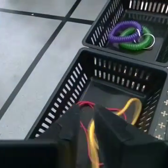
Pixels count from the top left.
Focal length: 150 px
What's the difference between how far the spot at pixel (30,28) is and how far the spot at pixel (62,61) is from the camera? About 399 millimeters
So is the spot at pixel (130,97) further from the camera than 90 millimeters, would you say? Yes
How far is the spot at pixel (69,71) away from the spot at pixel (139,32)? About 131 millimeters
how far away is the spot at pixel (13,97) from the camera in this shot About 1469 millimeters
